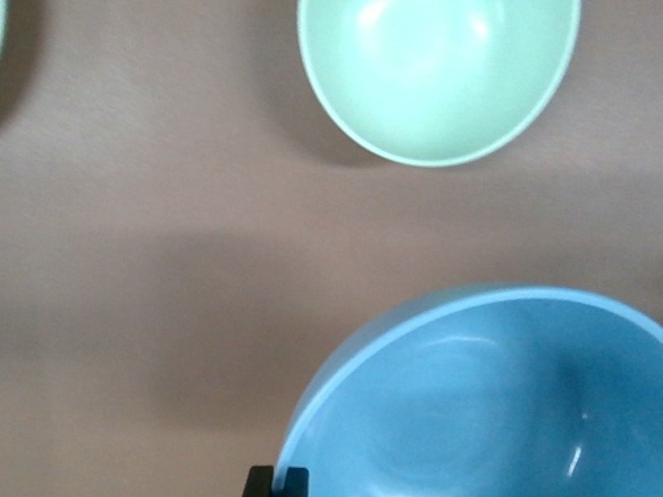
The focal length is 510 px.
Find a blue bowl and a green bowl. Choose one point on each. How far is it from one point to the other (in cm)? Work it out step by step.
Blue bowl: pixel (522, 431), depth: about 19.7 cm
Green bowl: pixel (430, 81), depth: about 28.9 cm
Gap in the image plane: about 17.9 cm
Depth gap = 28.9 - 19.7 = 9.2 cm
Distance = sqrt(gap in the image plane^2 + depth gap^2) = sqrt(17.9^2 + 9.2^2) = 20.1 cm
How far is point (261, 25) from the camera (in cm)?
29.1
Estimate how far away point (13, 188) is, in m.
0.314
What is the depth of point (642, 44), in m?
0.298
